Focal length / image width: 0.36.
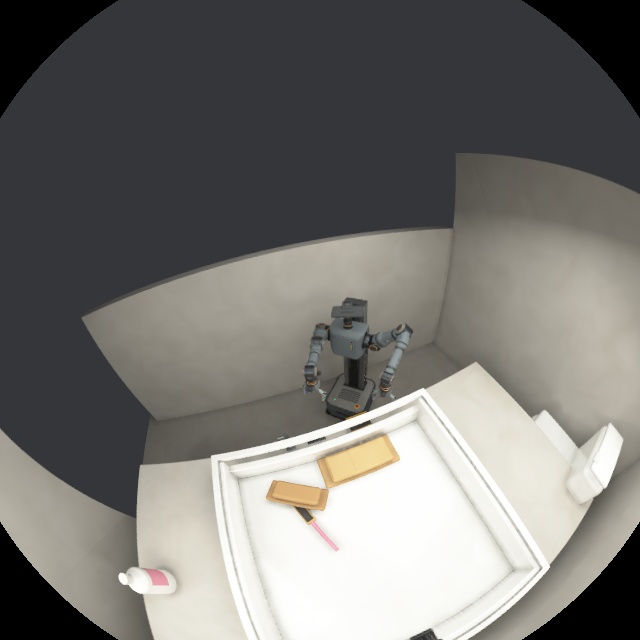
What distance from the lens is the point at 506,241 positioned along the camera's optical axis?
1473 mm

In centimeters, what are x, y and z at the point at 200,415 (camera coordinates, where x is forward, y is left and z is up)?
(229.9, 142.5, -113.9)

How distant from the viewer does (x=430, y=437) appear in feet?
3.838

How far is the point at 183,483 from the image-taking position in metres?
1.033

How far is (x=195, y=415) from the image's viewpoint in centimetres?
229.7

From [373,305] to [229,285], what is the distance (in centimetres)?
139.0

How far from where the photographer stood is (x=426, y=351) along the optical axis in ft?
9.290

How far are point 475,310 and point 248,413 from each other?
9.053 feet

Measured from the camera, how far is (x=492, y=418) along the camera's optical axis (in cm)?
119.5

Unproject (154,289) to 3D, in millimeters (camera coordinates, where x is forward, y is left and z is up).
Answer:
(1490, 1332, 246)

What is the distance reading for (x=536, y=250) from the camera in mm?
1195

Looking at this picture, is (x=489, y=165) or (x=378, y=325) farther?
(x=378, y=325)

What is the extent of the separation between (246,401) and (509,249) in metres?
3.146

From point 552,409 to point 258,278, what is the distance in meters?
2.921

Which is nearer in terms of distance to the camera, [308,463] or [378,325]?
[308,463]

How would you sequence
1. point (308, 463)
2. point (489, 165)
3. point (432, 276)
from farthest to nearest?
1. point (432, 276)
2. point (489, 165)
3. point (308, 463)

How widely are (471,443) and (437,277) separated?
1.842 metres

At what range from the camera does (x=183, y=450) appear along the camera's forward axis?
6.217ft

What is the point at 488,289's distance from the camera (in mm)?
1844

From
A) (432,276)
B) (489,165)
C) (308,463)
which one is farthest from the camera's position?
(432,276)

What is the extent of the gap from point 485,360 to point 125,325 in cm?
365.7

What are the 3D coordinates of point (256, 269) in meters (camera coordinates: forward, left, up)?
(1.712, 0.498, 0.396)
